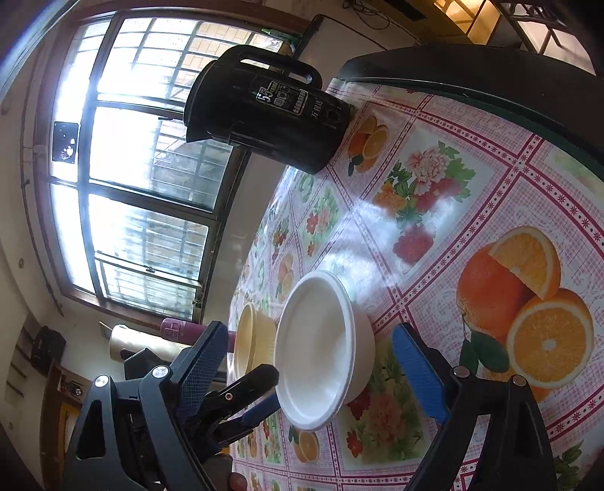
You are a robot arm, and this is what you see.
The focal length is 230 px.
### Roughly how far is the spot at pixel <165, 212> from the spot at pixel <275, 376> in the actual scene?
1.57 m

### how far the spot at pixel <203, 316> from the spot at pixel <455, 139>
2.13 m

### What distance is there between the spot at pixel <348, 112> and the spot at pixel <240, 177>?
0.99 m

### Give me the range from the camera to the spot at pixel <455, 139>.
0.12 m

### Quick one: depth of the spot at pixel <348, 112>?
0.30 m

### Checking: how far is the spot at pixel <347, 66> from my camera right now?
0.34 m

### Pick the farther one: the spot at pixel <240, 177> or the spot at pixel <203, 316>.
the spot at pixel <203, 316>

